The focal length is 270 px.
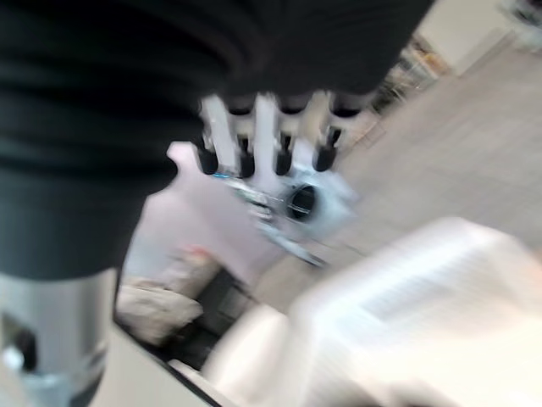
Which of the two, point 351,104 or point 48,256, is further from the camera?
point 351,104

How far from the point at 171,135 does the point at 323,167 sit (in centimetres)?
15.7

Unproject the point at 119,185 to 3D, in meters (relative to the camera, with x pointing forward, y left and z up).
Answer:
(0.061, 0.031, 0.007)

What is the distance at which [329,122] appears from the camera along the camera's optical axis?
14.1 centimetres

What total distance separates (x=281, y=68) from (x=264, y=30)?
18 mm

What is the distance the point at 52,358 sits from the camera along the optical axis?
74 millimetres

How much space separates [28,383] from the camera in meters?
0.076

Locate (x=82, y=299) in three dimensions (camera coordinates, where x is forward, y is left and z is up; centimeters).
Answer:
(7.2, 4.7, -2.2)

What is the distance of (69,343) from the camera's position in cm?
7.5

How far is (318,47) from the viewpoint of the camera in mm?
74

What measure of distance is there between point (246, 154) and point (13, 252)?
5.84 inches

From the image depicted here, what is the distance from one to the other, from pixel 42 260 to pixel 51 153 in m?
0.026

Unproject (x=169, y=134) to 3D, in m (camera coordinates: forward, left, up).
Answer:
(0.063, 0.021, 0.019)

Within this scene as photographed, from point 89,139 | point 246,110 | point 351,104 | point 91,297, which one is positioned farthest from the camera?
point 246,110

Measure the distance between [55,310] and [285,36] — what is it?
0.298ft

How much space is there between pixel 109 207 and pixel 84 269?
19 millimetres

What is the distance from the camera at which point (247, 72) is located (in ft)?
0.250

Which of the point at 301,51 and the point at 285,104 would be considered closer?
the point at 301,51

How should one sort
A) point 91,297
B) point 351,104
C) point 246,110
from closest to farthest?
1. point 91,297
2. point 351,104
3. point 246,110

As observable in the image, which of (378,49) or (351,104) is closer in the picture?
(378,49)

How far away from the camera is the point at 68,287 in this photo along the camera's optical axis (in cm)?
6.8

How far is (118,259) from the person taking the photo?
7.5 centimetres

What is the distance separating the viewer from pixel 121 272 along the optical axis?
0.290ft
